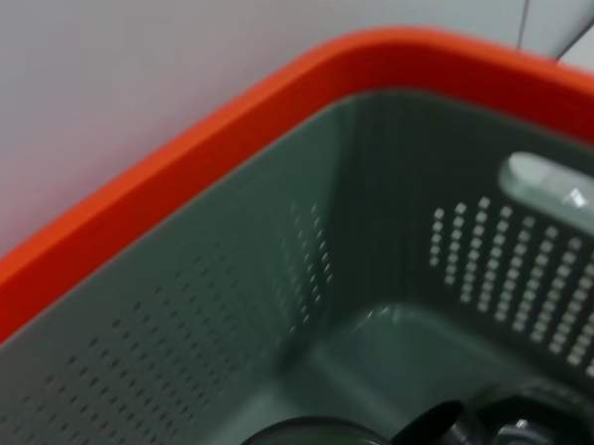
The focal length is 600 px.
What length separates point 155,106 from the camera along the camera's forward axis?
8.41 inches

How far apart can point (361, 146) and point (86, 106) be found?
0.12 m

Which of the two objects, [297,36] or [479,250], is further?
[479,250]

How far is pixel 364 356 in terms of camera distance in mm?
352

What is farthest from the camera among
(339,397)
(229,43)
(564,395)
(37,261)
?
(339,397)

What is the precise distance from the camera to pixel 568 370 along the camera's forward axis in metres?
0.31

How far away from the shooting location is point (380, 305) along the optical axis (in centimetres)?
36.5

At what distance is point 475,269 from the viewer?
304 millimetres

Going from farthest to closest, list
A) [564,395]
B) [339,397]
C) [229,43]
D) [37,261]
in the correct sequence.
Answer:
1. [339,397]
2. [564,395]
3. [229,43]
4. [37,261]

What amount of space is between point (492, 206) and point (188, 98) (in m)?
0.14

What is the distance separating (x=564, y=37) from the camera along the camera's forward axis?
0.49 meters

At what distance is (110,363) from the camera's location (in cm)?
23.9

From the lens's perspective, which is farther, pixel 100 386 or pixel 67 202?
pixel 100 386

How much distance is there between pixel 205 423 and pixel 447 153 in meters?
0.19

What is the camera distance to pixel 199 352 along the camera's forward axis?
280 mm

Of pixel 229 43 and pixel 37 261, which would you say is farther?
pixel 229 43

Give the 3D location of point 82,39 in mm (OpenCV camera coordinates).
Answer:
(-63, -54, 179)

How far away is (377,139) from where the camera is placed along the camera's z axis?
0.869ft

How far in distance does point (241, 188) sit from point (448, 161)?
91mm

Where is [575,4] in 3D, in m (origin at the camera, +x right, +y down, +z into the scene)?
(0.217, -0.170, 0.475)

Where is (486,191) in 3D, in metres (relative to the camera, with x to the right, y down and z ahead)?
(0.082, -0.013, 0.261)

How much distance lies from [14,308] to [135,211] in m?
0.05

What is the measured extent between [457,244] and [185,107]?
0.15 m
